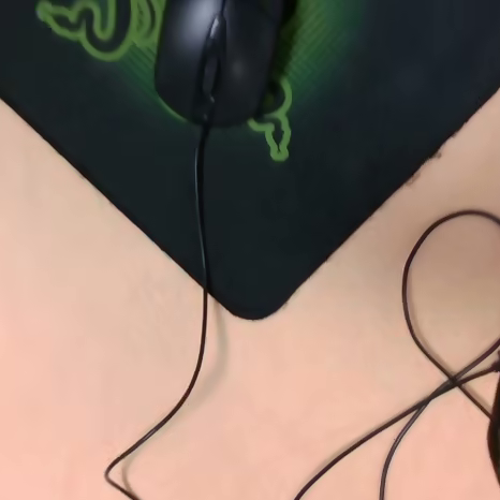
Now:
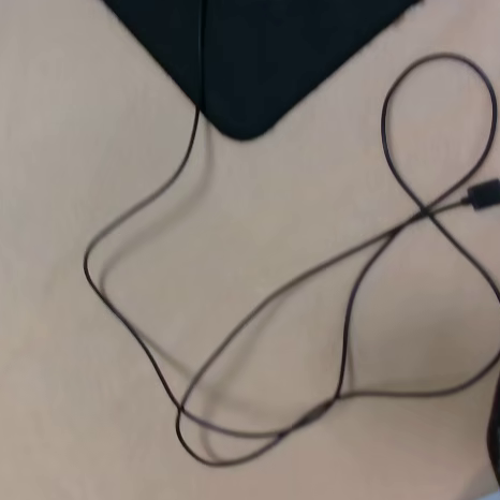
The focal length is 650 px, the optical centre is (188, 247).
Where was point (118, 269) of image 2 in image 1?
[139, 462]
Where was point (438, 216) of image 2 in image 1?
[467, 384]
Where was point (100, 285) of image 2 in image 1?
[125, 483]
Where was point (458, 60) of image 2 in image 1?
[480, 215]
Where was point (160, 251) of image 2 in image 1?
[180, 440]
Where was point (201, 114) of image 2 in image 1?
[209, 296]
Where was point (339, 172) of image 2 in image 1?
[361, 344]
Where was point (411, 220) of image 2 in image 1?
[439, 391]
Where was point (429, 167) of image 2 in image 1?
[456, 332]
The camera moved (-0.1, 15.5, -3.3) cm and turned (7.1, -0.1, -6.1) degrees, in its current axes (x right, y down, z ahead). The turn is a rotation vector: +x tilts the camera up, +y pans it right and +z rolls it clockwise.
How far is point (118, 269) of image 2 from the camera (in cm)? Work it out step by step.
Match in image 1: (139, 462)
Lens distortion: small
Without the rotation = (139, 462) rotated by (-7.1, 0.1, 6.1) degrees = (110, 549)
Shift in y = 549 - 269 = 280 px
Pixels from centre = 549 - 247 = 302 px
Depth = (focal length × move down - pixels from centre × move ahead) / shift = (650 × 15.5 - 302 × (-3.3)) / 280 = (10075 - (-996.6)) / 280 = 11071.6 / 280 = 39.5 cm
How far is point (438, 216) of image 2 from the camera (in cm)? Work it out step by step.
Match in image 1: (467, 384)
Lens distortion: small
Without the rotation = (467, 384) rotated by (-7.1, 0.1, 6.1) degrees = (458, 501)
Shift in y = 501 - 216 = 285 px
Pixels from centre = 501 - 247 = 254 px
Depth = (focal length × move down - pixels from centre × move ahead) / shift = (650 × 15.5 - 254 × (-3.3)) / 285 = (10075 - (-838.2)) / 285 = 10913.2 / 285 = 38.3 cm
